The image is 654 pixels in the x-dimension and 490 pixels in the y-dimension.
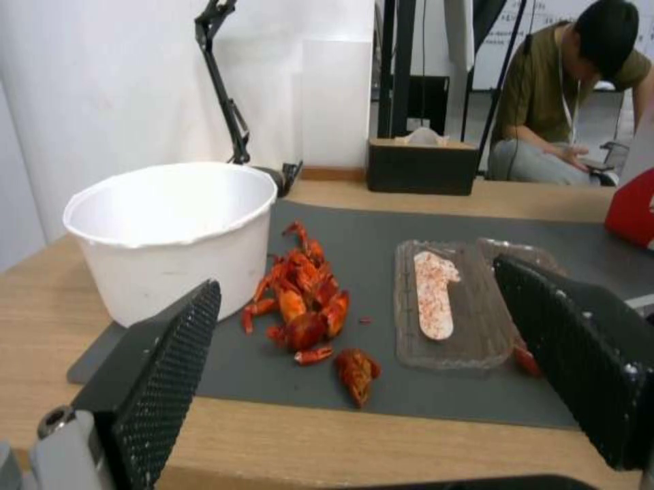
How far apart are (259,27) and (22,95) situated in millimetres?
657

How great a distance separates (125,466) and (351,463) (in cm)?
20.2

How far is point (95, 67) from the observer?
818mm

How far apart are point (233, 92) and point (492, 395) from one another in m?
0.744

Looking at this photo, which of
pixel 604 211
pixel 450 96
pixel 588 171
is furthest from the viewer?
pixel 450 96

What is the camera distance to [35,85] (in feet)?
2.775

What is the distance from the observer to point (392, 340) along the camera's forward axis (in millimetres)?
348

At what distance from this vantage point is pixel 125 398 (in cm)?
7.1

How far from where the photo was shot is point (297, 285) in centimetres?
40.3

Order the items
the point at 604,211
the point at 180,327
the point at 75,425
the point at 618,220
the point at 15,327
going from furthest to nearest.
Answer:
the point at 604,211, the point at 618,220, the point at 15,327, the point at 180,327, the point at 75,425

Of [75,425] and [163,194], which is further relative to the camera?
[163,194]

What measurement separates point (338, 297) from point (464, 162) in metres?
0.474

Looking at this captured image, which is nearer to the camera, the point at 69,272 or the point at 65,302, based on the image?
the point at 65,302

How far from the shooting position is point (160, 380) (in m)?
0.083

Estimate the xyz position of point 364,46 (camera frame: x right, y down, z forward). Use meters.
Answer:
(0.079, -0.320, 0.699)

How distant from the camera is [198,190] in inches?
19.16

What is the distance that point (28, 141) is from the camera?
0.897 metres

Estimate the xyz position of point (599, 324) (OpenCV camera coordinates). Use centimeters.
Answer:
(6.5, 1.4, 7.8)

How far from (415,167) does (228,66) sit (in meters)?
0.474

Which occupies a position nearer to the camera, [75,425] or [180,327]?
[75,425]

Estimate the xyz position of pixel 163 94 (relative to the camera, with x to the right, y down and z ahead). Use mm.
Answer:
(-410, -288, 826)

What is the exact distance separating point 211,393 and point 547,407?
290mm

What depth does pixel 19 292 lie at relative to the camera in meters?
0.405
